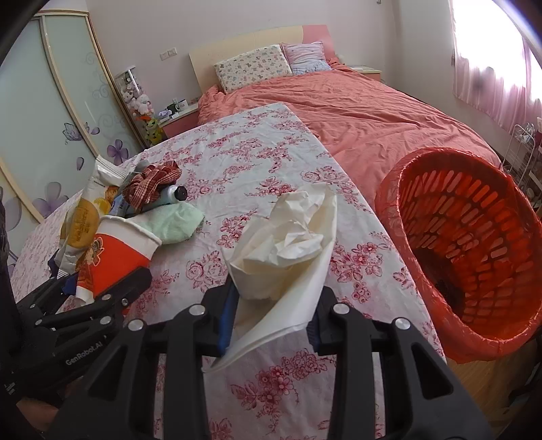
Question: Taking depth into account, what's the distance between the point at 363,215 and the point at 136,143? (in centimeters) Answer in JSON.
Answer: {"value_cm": 245.7}

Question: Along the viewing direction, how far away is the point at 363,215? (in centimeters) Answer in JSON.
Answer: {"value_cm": 16.4}

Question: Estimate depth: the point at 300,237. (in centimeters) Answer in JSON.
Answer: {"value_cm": 10.2}

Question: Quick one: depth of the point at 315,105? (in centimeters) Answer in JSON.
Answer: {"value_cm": 103.2}

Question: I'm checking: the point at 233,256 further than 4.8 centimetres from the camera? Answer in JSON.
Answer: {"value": true}

